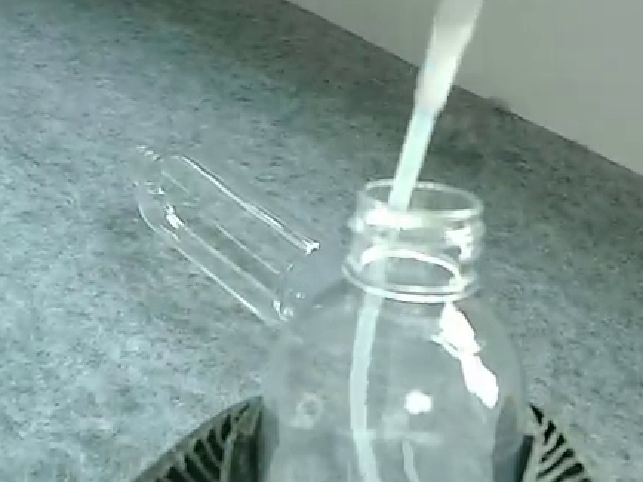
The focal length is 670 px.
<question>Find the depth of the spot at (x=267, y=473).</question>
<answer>0.108 metres</answer>
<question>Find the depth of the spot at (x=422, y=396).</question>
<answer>0.095 metres</answer>
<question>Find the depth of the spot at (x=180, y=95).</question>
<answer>0.421 metres</answer>
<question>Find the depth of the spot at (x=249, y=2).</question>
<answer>0.564 metres</answer>
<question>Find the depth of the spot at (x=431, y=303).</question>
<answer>0.096 metres</answer>
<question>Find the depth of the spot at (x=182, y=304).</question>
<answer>0.277 metres</answer>
